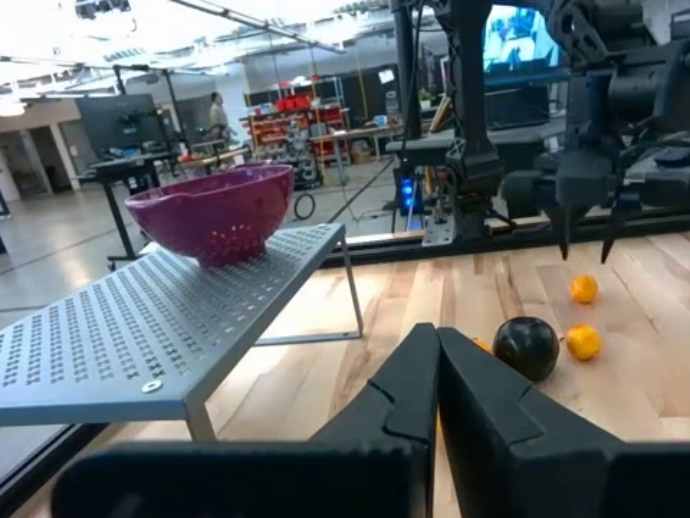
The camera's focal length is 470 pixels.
- est. distance the point at (190, 97) to the point at (145, 452) (cm): 492.8
- est. distance the point at (203, 217) to the point at (289, 465) (cm): 38.3
- est. distance the point at (332, 79) to the point at (92, 51) (cm): 214.2
- the point at (92, 51) distance from viewpoint (cm): 439.9
